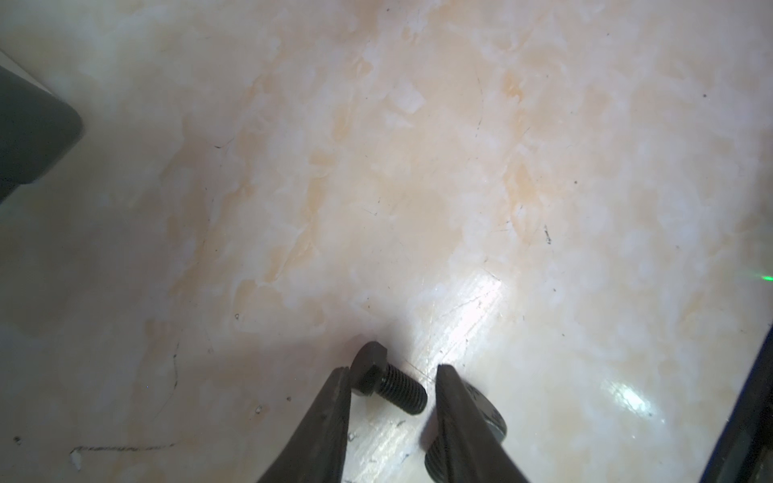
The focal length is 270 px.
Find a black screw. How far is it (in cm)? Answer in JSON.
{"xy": [374, 374], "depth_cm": 10.2}
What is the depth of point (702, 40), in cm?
16.2
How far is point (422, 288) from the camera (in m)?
0.124
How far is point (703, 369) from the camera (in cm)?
14.2
